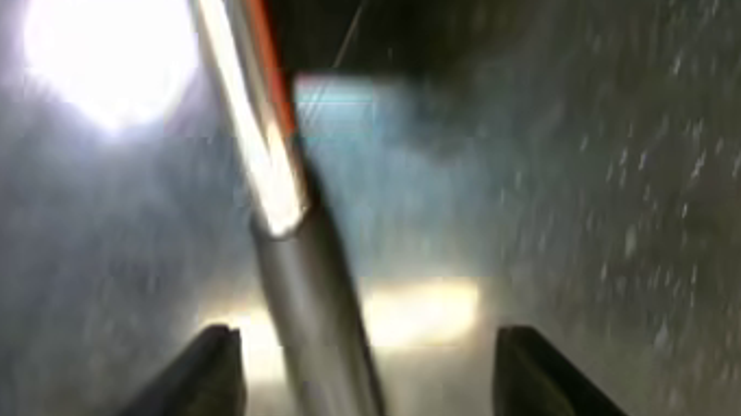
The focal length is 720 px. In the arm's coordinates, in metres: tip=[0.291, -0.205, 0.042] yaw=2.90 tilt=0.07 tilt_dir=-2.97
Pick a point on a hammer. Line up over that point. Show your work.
Hammer: pixel (247, 112)
Spot straight below the gripper: (361, 194)
Offset right in the image ≈ -0.020 m
Offset up in the image ≈ 0.018 m
Image right, in the arm's axes = (cos(yaw), sin(yaw)) = (cos(2.90), sin(2.90)) = (-0.971, 0.239)
Image up, in the arm's axes = (-sin(yaw), cos(yaw)) = (-0.239, -0.971)
Move = offset right * image right + offset up * image up = -0.020 * (-0.971, 0.239) + 0.018 * (-0.239, -0.971) = (0.015, -0.022) m
Goal = tip + move = (0.291, -0.205) + (0.015, -0.022) = (0.306, -0.227) m
Length of the move = sqrt(0.015^2 + (-0.022)^2) = 0.027 m
Lined up before the move (within 0.02 m)? 0.027 >= 0.02, so no
